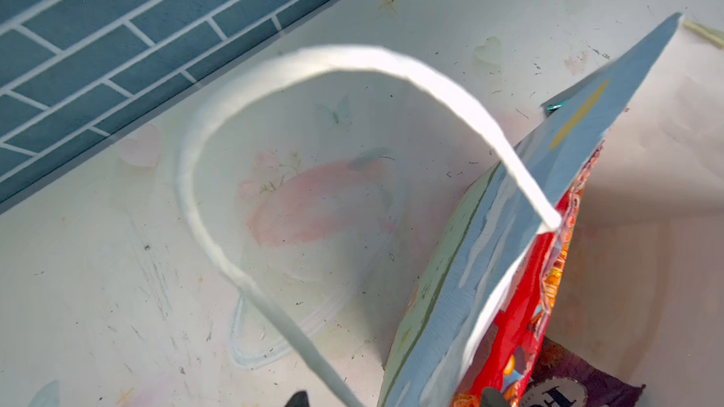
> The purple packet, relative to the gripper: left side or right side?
right
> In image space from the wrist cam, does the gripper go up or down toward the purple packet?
down
